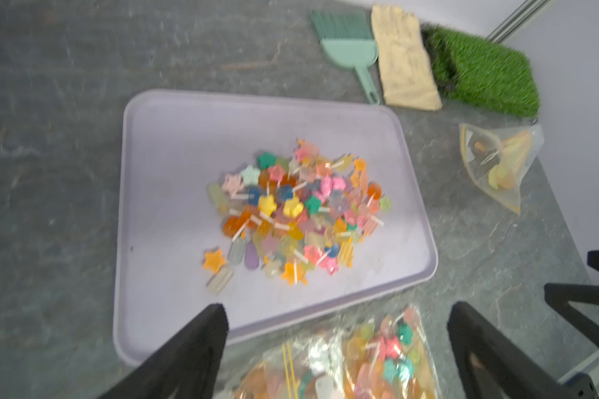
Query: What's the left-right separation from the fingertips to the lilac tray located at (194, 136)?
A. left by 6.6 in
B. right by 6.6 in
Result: A
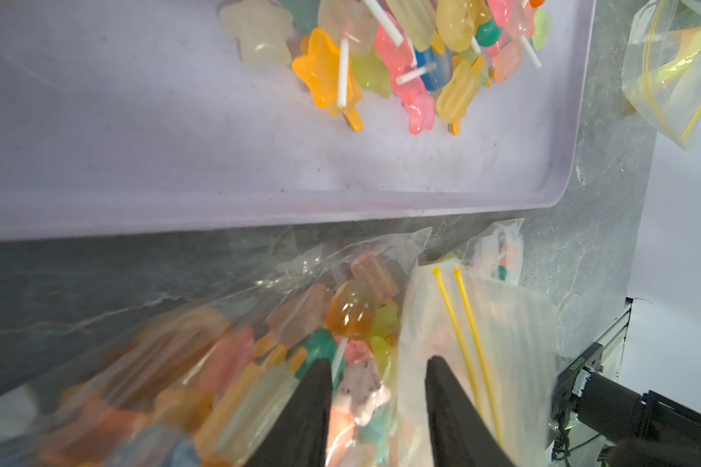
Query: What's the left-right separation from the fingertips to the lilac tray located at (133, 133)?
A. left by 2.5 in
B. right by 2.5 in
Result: A
